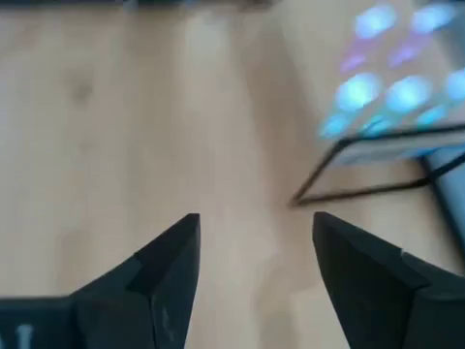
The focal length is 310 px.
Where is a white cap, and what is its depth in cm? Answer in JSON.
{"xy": [359, 90], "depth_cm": 27.0}
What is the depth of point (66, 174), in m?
0.44
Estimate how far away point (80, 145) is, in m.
0.46
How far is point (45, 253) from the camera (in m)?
0.39
